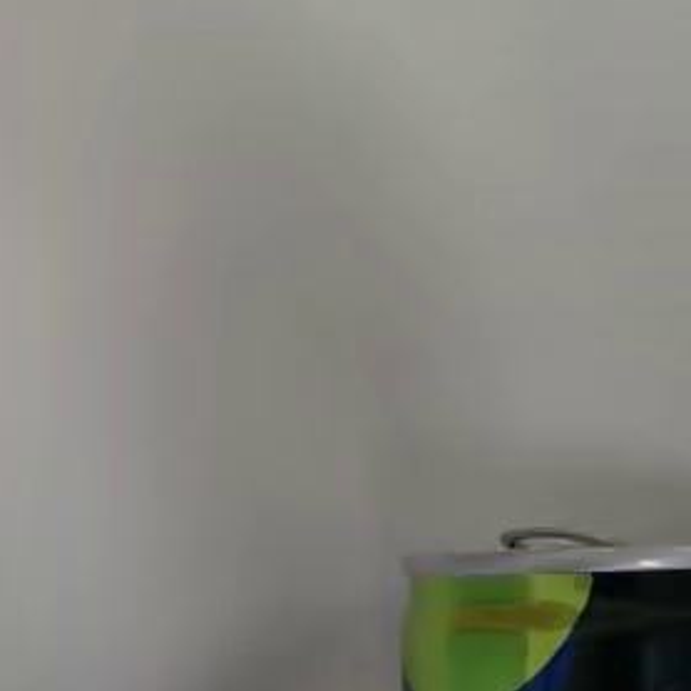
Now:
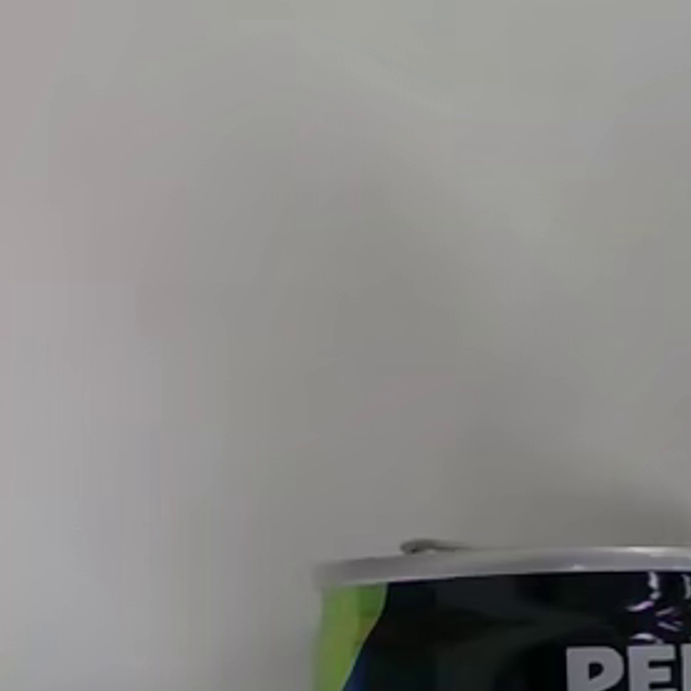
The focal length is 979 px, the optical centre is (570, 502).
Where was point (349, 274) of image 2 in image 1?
[367, 306]
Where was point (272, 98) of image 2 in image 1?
[295, 110]
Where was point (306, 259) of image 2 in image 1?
[324, 287]
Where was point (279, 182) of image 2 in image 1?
[299, 202]
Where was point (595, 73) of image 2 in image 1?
[629, 118]
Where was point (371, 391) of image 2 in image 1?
[384, 429]
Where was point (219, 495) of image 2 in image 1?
[226, 524]
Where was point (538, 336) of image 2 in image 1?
[554, 387]
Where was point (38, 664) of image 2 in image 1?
[35, 681]
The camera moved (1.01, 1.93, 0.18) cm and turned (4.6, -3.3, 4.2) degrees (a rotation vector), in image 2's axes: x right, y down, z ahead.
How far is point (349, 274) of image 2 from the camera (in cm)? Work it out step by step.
Match in image 1: (367, 306)
Lens distortion: small
With the camera's turn undone = (367, 306) rotated by (-4.6, 3.3, -4.2) degrees = (417, 401)
Parallax in y = 401 - 274 = 127 px
Pixels from centre = 401 - 502 = -101 px
Depth = (focal length * move down - pixels from centre * move ahead) / parallax = (979 * 1.93 - (-101) * 0.18) / 127 = (1889.47 - (-18.18)) / 127 = 1907.65 / 127 = 15.0 cm
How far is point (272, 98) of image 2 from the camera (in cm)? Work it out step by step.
Match in image 1: (295, 110)
Lens distortion: small
With the camera's turn undone = (295, 110) rotated by (-4.6, 3.3, -4.2) degrees = (338, 222)
Parallax in y = 222 - 98 = 124 px
Pixels from centre = 222 - 502 = -280 px
Depth = (focal length * move down - pixels from centre * move ahead) / parallax = (979 * 1.93 - (-280) * 0.18) / 124 = (1889.47 - (-50.4)) / 124 = 1939.87 / 124 = 15.6 cm
